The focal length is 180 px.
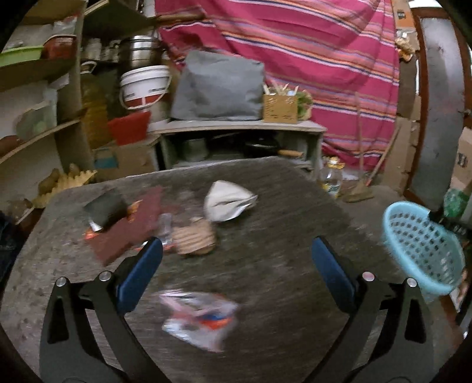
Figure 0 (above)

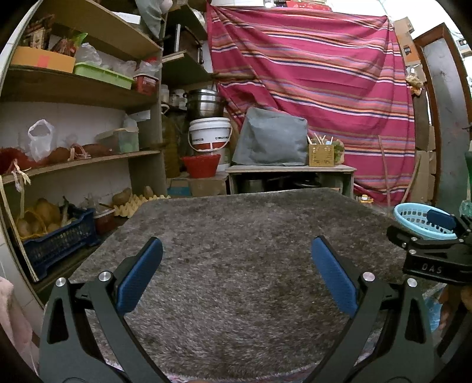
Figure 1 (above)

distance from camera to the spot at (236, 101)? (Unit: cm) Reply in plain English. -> The depth is 134.3 cm.
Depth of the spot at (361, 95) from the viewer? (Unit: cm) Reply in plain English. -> The depth is 111.3 cm.
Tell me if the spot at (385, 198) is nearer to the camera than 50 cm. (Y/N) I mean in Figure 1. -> N
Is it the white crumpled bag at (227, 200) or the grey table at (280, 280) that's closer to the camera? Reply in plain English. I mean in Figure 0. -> Pretty sure it's the grey table.
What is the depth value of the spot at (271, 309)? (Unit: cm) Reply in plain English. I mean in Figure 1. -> It's about 18.4 cm away.
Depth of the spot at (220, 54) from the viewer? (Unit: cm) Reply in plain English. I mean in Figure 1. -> Close to 124.0 cm.
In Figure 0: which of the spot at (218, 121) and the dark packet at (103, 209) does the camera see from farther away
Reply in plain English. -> Looks like the spot at (218, 121).
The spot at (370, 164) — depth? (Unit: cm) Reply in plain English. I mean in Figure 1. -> Approximately 123.5 cm.
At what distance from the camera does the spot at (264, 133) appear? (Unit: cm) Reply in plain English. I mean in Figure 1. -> About 106.2 cm.
